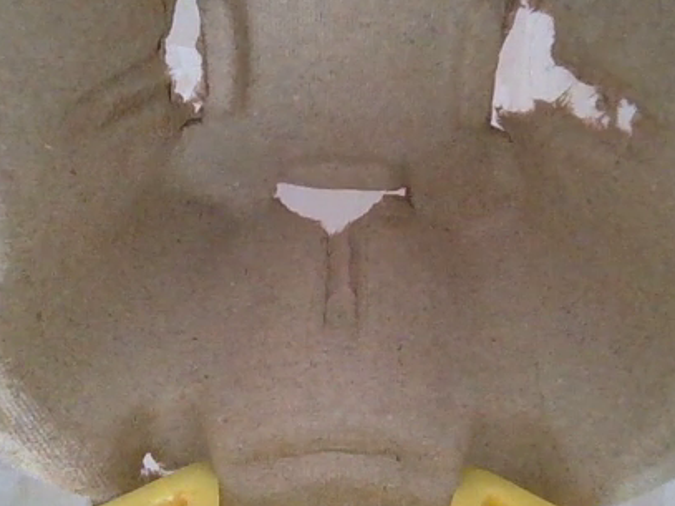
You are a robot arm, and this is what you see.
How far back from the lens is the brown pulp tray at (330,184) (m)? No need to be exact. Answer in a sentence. In this image, the depth of the brown pulp tray at (330,184) is roughly 0.11 m.
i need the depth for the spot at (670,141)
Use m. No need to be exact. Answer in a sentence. The distance from the camera to the spot at (670,141) is 0.07 m.
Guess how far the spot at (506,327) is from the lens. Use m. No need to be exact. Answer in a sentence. The camera sees the spot at (506,327) at a depth of 0.10 m.
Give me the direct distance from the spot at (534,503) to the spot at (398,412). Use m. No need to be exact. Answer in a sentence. The vector from the spot at (534,503) to the spot at (398,412) has a length of 0.02 m.
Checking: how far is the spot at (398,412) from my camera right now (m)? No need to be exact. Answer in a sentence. The picture puts the spot at (398,412) at a depth of 0.09 m.
